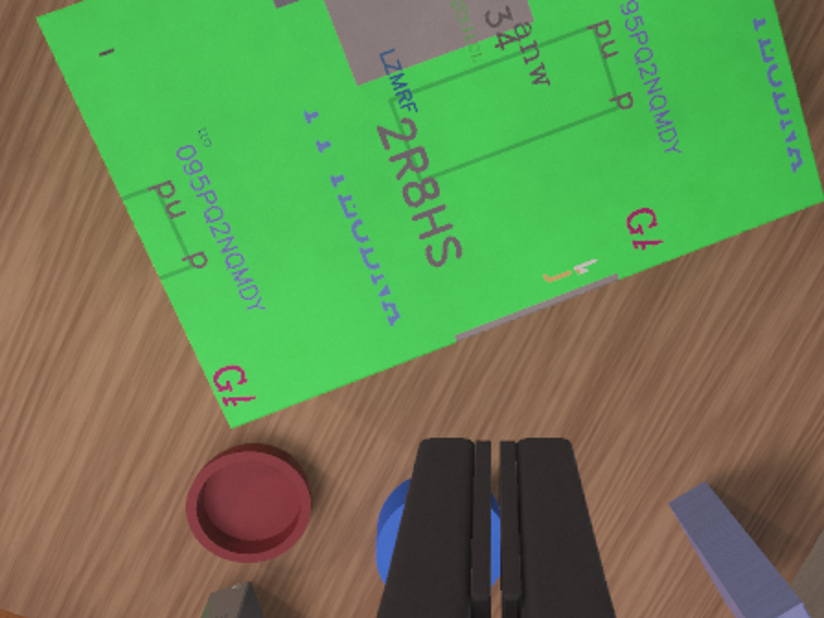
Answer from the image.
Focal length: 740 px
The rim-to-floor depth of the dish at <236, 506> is 1 centimeter.
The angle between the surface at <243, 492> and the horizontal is 0 degrees.
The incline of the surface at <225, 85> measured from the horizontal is 0 degrees.
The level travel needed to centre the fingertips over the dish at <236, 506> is 15 centimeters.
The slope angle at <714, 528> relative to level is 90 degrees.
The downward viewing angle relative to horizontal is 74 degrees.
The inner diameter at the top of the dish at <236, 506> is 4 centimeters.
